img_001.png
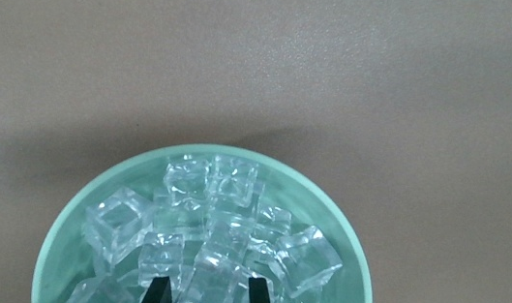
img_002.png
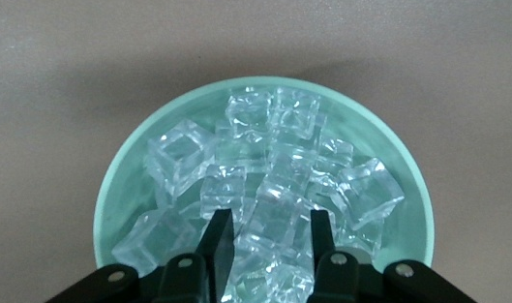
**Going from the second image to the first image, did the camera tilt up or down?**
up

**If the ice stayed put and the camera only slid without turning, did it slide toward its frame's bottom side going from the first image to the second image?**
yes

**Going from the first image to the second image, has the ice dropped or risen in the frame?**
risen

